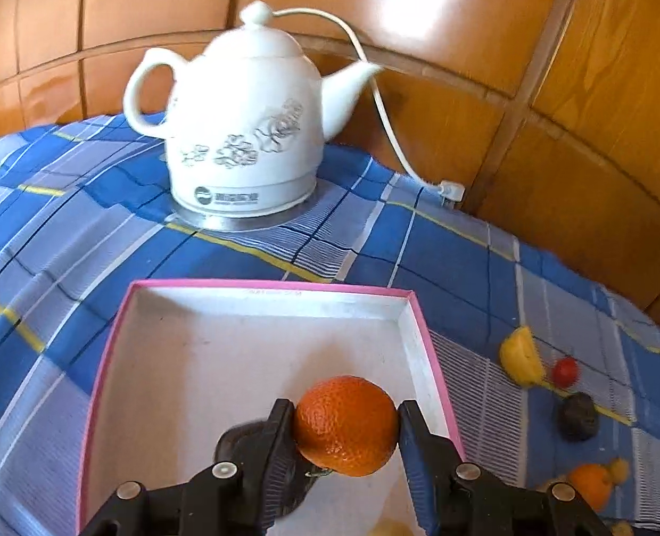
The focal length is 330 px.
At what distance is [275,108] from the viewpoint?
0.224m

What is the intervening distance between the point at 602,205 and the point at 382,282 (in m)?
0.346

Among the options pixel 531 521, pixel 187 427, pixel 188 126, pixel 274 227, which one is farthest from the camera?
pixel 274 227

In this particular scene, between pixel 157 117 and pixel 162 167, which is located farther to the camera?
pixel 157 117

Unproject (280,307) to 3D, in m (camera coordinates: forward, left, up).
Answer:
(0.209, 0.032, -0.025)

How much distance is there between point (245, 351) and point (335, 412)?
107mm

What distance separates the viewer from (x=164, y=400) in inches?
6.19

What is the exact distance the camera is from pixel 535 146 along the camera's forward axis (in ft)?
1.071

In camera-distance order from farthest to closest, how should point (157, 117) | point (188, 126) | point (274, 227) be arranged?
point (157, 117), point (274, 227), point (188, 126)

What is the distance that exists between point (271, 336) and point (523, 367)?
7.27 inches

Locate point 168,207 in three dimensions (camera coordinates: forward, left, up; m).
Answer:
(0.291, 0.157, 0.064)

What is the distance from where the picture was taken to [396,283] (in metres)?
0.258

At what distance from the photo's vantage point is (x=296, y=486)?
0.393 feet

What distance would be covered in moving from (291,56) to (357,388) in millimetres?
248

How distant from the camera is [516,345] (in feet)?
0.702

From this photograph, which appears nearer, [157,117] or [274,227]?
[274,227]

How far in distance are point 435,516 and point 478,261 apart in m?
0.298

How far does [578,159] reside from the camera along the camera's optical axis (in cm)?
30.8

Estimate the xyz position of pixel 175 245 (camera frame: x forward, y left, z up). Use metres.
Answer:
(0.255, 0.130, 0.023)

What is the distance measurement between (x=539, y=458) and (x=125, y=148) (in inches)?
23.05

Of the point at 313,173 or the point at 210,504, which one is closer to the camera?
the point at 210,504

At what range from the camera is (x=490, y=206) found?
1.305ft

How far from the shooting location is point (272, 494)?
7.0cm
